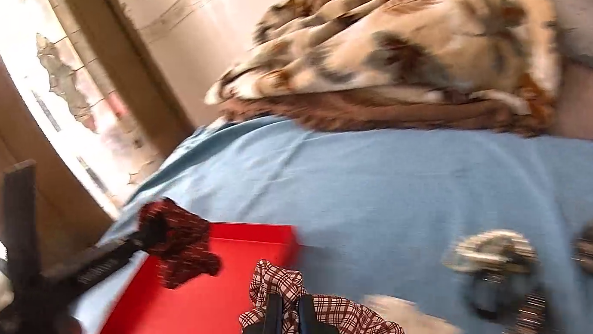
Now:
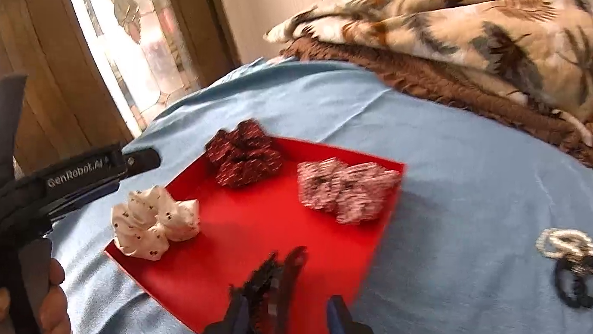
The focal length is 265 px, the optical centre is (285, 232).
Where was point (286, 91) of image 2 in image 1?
[221, 160]
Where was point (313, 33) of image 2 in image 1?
[236, 93]
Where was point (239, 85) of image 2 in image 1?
[185, 160]
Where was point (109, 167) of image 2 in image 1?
moved
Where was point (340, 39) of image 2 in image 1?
[256, 94]
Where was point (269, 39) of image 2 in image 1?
[207, 102]
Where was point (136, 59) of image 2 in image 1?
[98, 148]
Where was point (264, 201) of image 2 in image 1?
[198, 281]
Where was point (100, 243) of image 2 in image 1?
[96, 329]
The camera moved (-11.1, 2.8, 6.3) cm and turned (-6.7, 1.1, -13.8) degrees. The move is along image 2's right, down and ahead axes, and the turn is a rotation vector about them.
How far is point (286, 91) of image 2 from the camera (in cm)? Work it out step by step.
Match in image 1: (221, 160)
Lens distortion: too large to triangulate
Estimated depth ≈ 51.6 cm
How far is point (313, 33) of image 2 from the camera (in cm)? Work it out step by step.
Match in image 1: (236, 93)
Lens distortion: too large to triangulate
Estimated depth ≈ 51.8 cm
